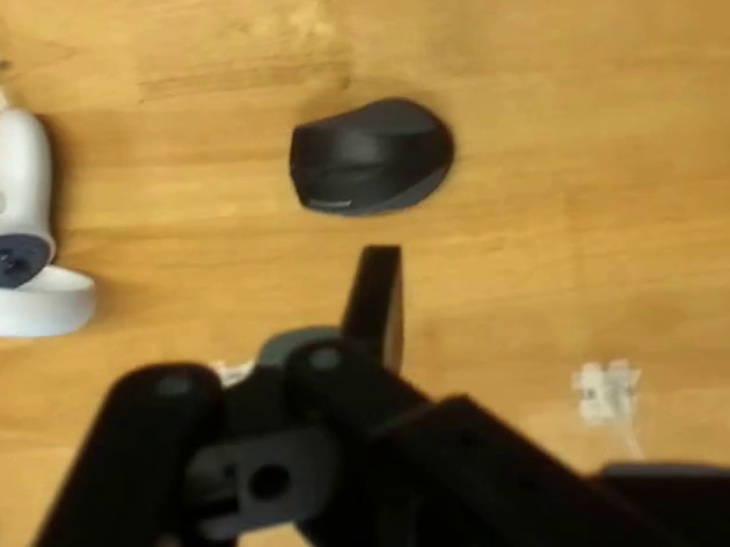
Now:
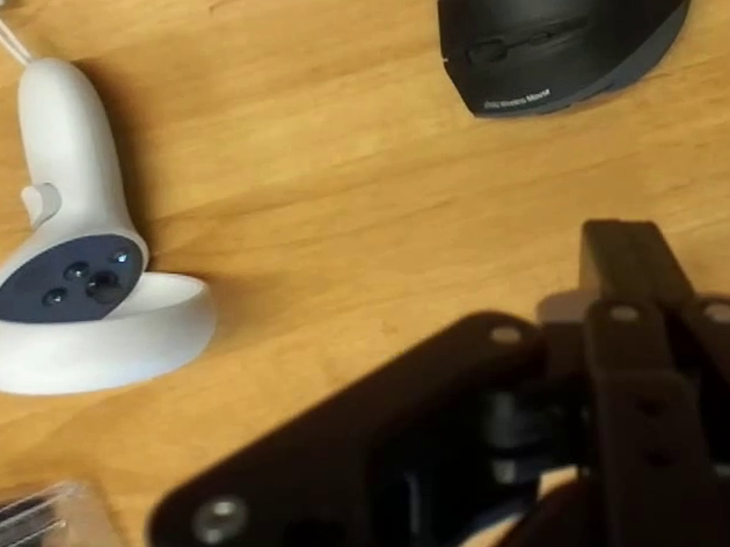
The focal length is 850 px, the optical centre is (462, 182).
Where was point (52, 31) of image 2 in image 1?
[25, 91]
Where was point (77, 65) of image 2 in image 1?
[37, 117]
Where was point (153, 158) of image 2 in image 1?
[74, 188]
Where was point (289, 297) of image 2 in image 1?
[149, 302]
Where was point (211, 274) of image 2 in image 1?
[97, 275]
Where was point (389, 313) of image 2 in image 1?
[218, 327]
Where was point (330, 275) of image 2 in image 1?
[182, 293]
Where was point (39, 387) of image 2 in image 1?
out of view
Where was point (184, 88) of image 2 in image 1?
[109, 147]
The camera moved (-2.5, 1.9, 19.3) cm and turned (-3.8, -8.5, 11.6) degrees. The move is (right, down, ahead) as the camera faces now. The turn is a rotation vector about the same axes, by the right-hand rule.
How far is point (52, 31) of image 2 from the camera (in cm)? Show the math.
Match in image 1: (25, 91)
Lens distortion: small
Without the rotation = (25, 91) rotated by (3.8, 8.5, -11.6) degrees = (157, 114)
Disparity in x = 157 − 52 = 105 px
Pixels from centre = 157 − 462 = -305 px
Depth = (focal length × move right − pixels from centre × move ahead) / disparity = (850 × (-2.5) − (-305) × 19.3) / 105 = (-2125 − (-5886.5)) / 105 = 3761.5 / 105 = 35.8 cm
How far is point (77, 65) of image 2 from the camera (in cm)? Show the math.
Match in image 1: (37, 117)
Lens distortion: small
Without the rotation = (37, 117) rotated by (3.8, 8.5, -11.6) degrees = (173, 136)
Disparity in x = 173 − 77 = 96 px
Pixels from centre = 173 − 462 = -289 px
Depth = (focal length × move right − pixels from centre × move ahead) / disparity = (850 × (-2.5) − (-289) × 19.3) / 96 = (-2125 − (-5577.7)) / 96 = 3452.7 / 96 = 36.0 cm
